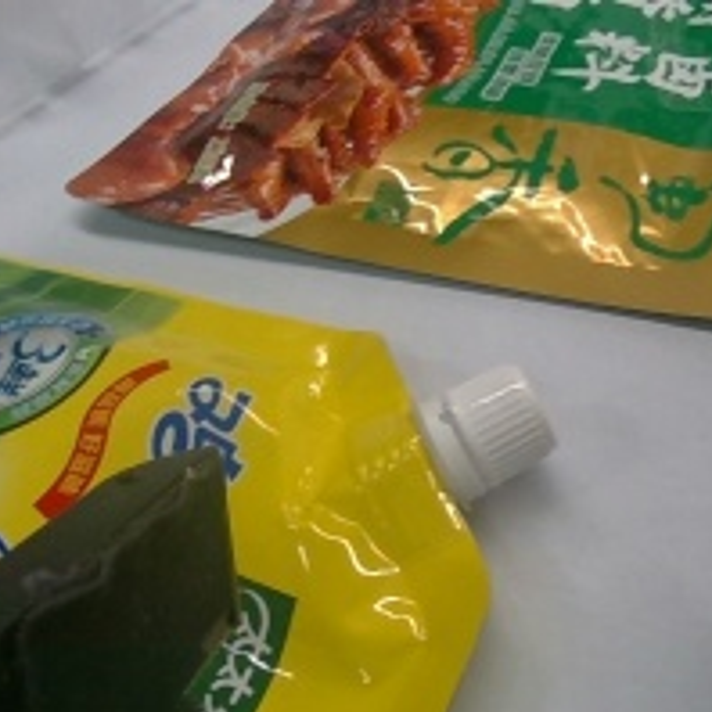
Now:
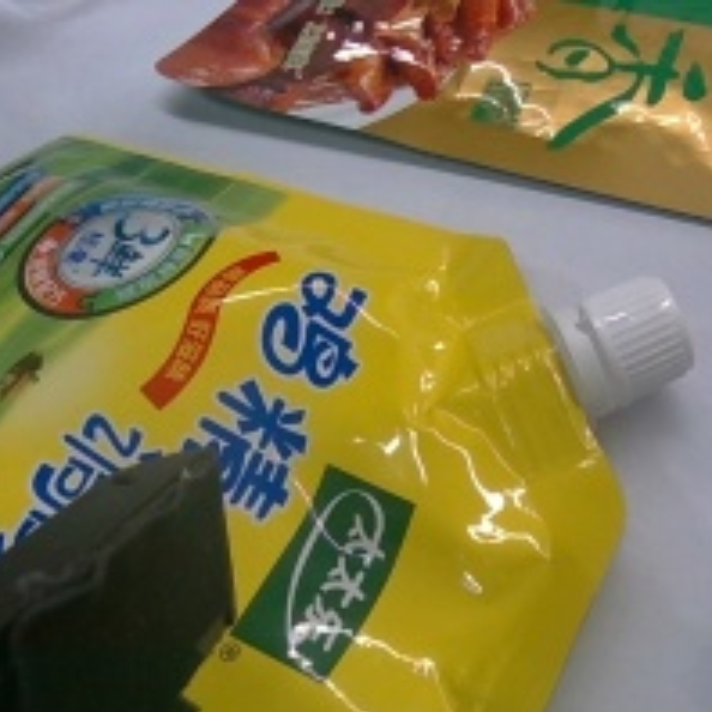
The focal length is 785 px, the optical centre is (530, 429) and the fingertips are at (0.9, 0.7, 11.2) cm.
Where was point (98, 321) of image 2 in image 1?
out of view
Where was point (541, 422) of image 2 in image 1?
[412, 511]
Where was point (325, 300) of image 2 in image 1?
[211, 405]
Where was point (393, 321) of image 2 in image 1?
[277, 421]
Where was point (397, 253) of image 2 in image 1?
[281, 353]
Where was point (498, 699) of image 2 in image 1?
out of view
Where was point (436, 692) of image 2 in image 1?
out of view
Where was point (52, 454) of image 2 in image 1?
out of view
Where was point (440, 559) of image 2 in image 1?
[322, 648]
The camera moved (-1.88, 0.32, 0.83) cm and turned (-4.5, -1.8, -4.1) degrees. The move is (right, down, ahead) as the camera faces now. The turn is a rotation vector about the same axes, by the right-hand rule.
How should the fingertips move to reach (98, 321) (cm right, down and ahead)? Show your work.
Match in image 1: out of view, so can't triangulate
Depth by eye ≈ 15.1 cm
Right of the camera = (x − centre x) × depth / focal length = (98 − 530) × 15.1 / 785 = -8.3 cm
Down from the camera = (y − centre y) × depth / focal length = (321 − 429) × 15.1 / 785 = -2.1 cm
Offset = (right, down, depth) − fingertips = (-8.3, -2.1, 15.1) − (0.9, 0.7, 11.2) = (-9.2, -2.8, 3.9) cm
Is that point where the fingertips would close? no
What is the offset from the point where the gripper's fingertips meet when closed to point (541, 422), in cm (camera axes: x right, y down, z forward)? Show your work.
Match in image 1: (412, 511)
Lens distortion: small
Without the rotation = (412, 511) rotated by (4.5, 1.8, 4.1) degrees = (434, 441)
Disparity in x = 434 − 541 = -107 px
Pixels from centre = 434 − 530 = -96 px
Depth = (focal length × move right − pixels from centre × move ahead) / disparity = (785 × (-1.88) − (-96) × 0.83) / (-107) = (-1475.8 − (-79.68)) / (-107) = -1396.12 / (-107) = 13.0 cm
Right of the camera = (x − centre x) × depth / focal length = (541 − 530) × 13.0 / 785 = 0.2 cm
Down from the camera = (y − centre y) × depth / focal length = (422 − 429) × 13.0 / 785 = -0.1 cm
Offset = (right, down, depth) − fingertips = (0.2, -0.1, 13.0) − (0.9, 0.7, 11.2) = (-0.7, -0.8, 1.8) cm
Is that point where the fingertips would close? no
